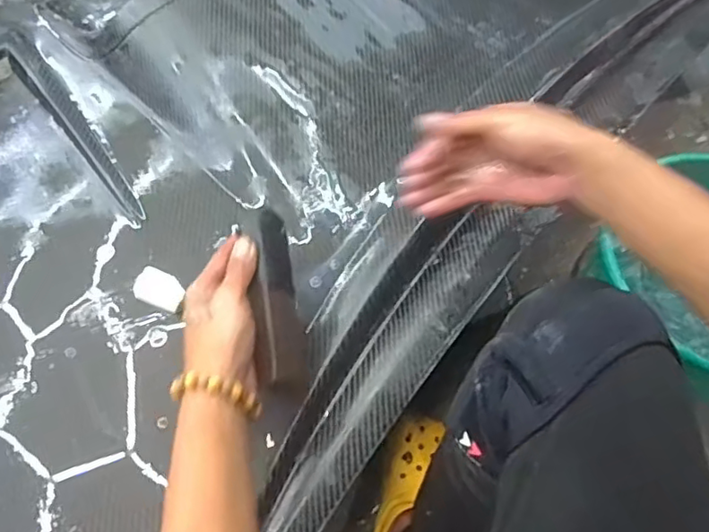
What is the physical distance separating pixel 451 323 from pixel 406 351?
5.1cm

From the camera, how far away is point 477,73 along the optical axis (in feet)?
2.321

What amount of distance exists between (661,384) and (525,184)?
16.7cm

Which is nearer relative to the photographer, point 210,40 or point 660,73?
point 210,40

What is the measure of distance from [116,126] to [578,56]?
549 millimetres

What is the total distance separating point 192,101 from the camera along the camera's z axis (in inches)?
25.86

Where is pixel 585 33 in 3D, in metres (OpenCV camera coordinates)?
(0.286, -0.289, 0.739)

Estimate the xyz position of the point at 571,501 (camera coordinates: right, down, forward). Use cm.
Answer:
(13.9, 15.1, 40.7)

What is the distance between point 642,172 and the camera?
1.360 ft

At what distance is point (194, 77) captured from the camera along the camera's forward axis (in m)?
0.660

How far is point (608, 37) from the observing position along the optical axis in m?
0.737

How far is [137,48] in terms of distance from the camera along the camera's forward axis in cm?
67.3

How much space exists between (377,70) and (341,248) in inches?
9.07

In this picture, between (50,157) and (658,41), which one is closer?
(50,157)

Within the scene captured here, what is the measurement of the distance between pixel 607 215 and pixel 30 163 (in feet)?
1.909

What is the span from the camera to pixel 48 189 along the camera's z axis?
0.617m

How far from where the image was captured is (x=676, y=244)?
0.404 metres

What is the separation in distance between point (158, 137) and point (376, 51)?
0.272m

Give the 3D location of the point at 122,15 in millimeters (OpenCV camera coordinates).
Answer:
(-281, -303, 685)

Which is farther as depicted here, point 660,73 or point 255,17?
point 660,73

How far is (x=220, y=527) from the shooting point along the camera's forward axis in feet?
1.188
